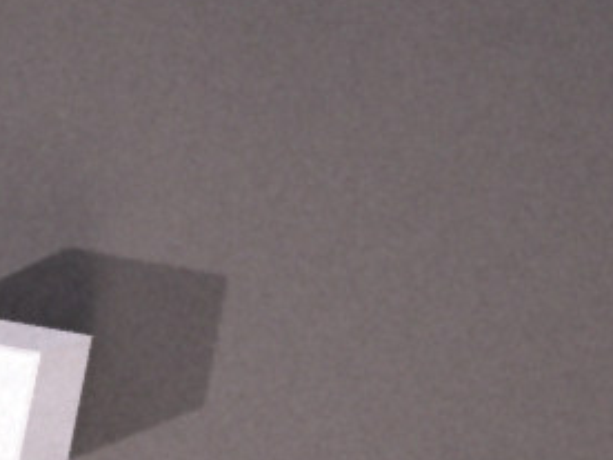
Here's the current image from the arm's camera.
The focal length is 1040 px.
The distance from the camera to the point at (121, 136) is 22 cm.
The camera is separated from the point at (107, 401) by 22 cm.
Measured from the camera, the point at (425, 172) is 21 cm away.
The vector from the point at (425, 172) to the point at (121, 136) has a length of 6 cm.
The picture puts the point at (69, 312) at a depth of 23 cm.
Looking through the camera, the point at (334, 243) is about 22 cm away.
